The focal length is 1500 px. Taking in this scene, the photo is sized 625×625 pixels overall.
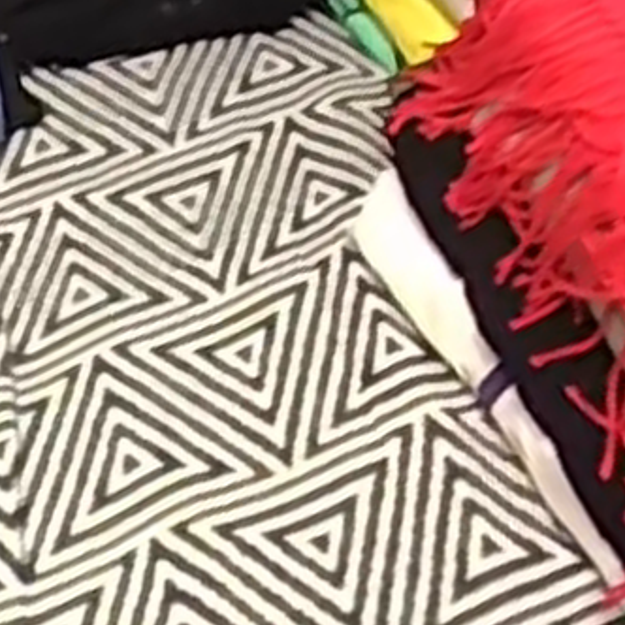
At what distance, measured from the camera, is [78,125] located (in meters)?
0.88

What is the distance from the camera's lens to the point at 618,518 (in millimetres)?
638

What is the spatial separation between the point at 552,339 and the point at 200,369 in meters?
0.18

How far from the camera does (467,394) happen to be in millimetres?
743

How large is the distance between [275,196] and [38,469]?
8.30 inches

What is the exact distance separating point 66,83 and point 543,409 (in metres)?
0.38

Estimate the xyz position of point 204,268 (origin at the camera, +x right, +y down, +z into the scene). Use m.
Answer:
(-0.058, -0.024, 0.810)

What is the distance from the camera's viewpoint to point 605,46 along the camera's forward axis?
0.61 meters

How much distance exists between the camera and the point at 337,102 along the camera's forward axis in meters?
0.87

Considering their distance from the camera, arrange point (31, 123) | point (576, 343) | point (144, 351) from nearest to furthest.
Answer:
1. point (576, 343)
2. point (144, 351)
3. point (31, 123)

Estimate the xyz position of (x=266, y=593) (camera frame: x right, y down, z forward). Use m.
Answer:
(-0.021, 0.124, 0.682)

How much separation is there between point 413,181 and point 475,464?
0.14m

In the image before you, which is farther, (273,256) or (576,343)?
(273,256)

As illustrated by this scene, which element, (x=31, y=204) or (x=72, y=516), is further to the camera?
(x=31, y=204)

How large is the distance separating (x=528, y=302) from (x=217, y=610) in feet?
0.63

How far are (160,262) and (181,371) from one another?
0.265 feet

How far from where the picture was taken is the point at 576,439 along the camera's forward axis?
655 mm

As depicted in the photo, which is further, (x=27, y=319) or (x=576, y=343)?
(x=27, y=319)

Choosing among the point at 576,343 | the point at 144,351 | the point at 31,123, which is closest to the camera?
the point at 576,343

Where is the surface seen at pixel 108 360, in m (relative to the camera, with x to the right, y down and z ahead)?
(-0.104, 0.024, 0.769)

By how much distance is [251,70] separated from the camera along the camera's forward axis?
0.90 meters

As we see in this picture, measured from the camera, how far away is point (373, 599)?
26.81 inches

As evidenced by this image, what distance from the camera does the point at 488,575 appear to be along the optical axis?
69.8 centimetres
